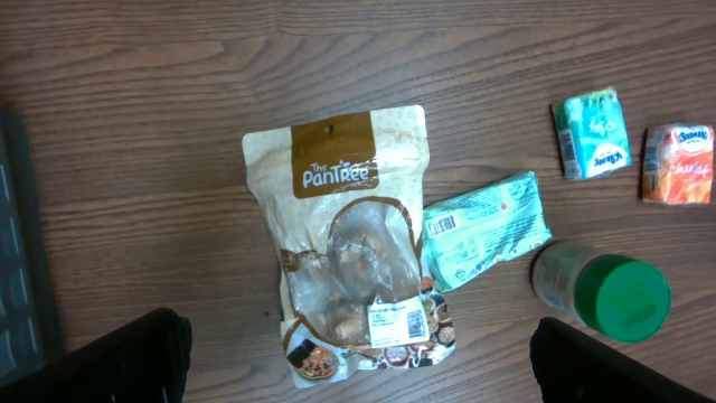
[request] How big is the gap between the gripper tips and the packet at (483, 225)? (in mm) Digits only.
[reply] 255
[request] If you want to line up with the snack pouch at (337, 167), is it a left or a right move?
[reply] left
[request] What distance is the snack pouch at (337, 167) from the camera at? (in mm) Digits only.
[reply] 290
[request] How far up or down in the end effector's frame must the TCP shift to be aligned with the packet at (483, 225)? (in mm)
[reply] down 89
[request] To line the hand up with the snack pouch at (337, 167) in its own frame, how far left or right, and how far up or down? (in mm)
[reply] left 18 and down 30
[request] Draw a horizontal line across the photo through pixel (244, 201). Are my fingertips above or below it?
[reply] below
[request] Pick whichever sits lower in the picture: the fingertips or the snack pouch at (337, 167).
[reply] the fingertips
